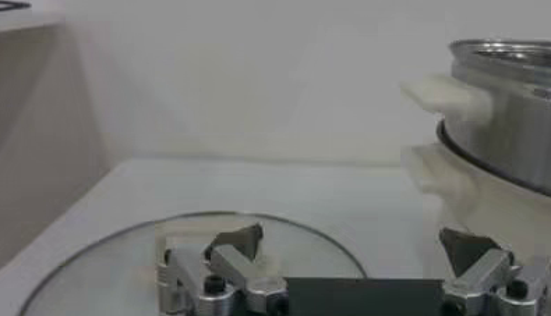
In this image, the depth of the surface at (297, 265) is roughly 45.3 cm.
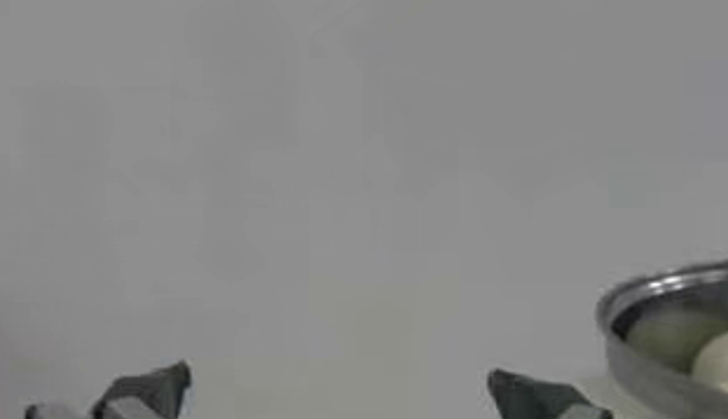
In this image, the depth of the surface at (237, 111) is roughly 62.7 cm.
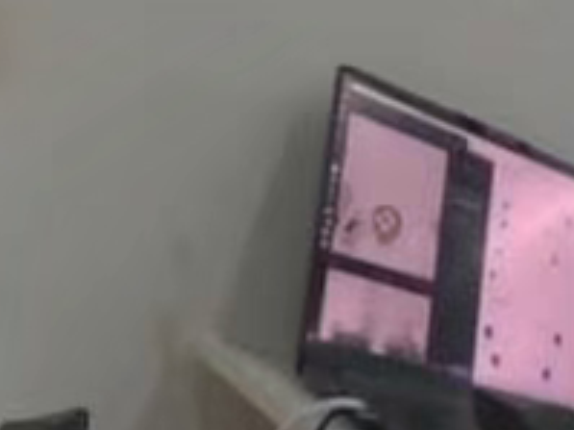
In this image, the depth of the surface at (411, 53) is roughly 84.7 cm.
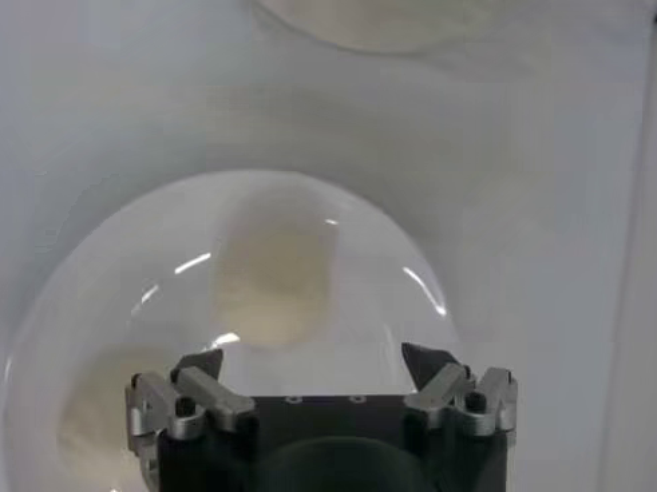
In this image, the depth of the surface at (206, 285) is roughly 29.5 cm.
